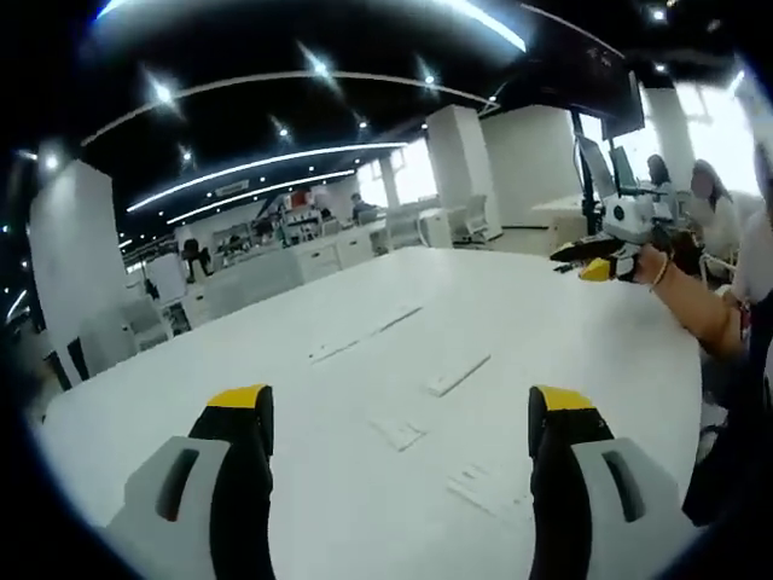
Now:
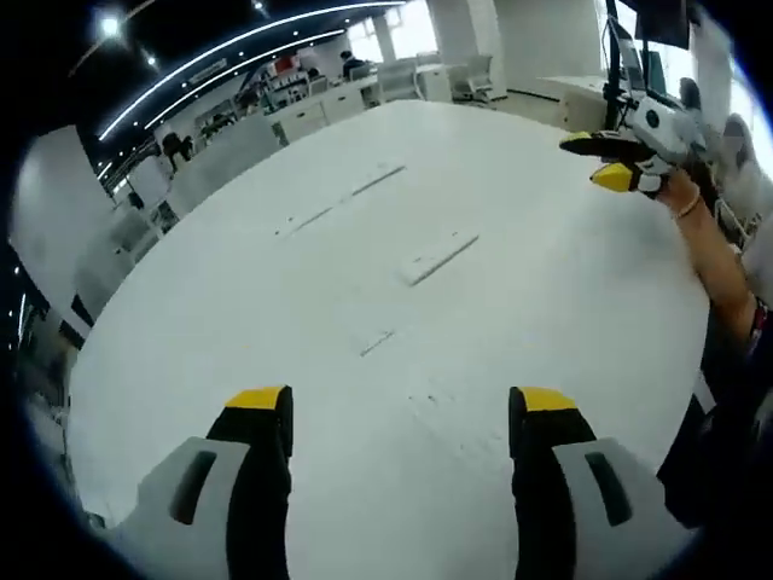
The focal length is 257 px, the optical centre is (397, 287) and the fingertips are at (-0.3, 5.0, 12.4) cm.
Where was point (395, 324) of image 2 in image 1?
[427, 426]
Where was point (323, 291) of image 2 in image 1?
[358, 404]
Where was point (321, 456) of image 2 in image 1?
[363, 530]
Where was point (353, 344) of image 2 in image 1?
[389, 443]
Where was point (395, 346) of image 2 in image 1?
[429, 442]
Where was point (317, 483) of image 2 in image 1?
[356, 551]
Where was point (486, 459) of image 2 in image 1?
[519, 513]
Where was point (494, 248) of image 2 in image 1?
[507, 360]
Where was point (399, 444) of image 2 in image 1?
[438, 513]
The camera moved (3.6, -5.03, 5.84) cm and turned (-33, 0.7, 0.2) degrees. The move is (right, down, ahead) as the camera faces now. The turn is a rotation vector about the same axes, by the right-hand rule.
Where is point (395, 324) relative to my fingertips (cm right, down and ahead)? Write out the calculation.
Match in image 1: (427, 426)
Lens distortion: too large to triangulate
Depth ~ 27.3 cm
Right of the camera = (x - centre x) * depth / focal length = (395 - 397) * 27.3 / 257 = -0.2 cm
Down from the camera = (y - centre y) * depth / focal length = (324 - 287) * 27.3 / 257 = 3.9 cm
From the fingertips = (right, down, depth) - fingertips = (-0.2, 3.9, 27.3) - (-0.3, 5.0, 12.4) = (0.1, -1.1, 14.9) cm
If I closed now, would that point be between the fingertips? no
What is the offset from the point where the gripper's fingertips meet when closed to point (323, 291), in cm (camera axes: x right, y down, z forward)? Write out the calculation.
Match in image 1: (358, 404)
Lens distortion: too large to triangulate
Depth ~ 33.0 cm
Right of the camera ~ -9.9 cm
Down from the camera ~ 0.6 cm
From the fingertips = (right, down, depth) - fingertips = (-9.9, 0.6, 33.0) - (-0.3, 5.0, 12.4) = (-9.6, -4.4, 20.6) cm
If I closed now, would that point be between the fingertips? no
